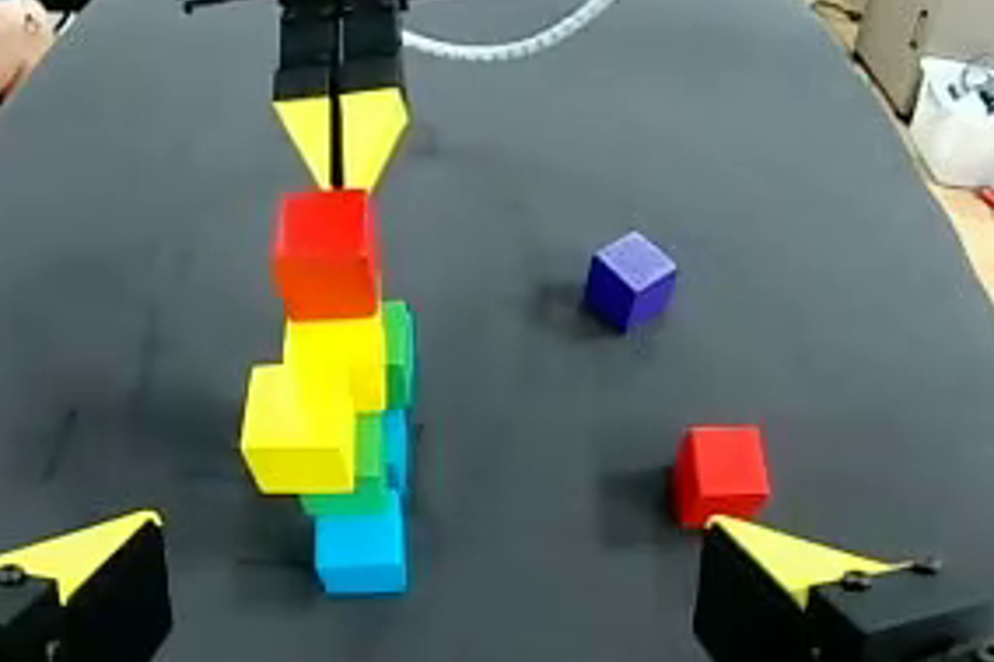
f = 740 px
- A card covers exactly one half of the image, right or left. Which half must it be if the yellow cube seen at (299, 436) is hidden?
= left
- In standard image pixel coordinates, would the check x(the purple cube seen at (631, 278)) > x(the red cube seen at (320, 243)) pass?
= yes
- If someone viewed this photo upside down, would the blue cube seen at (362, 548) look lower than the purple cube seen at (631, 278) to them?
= no
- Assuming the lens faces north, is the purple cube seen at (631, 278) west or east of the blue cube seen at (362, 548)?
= east
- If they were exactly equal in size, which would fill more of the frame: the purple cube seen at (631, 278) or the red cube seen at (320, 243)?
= the red cube
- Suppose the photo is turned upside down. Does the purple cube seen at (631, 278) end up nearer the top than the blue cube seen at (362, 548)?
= no
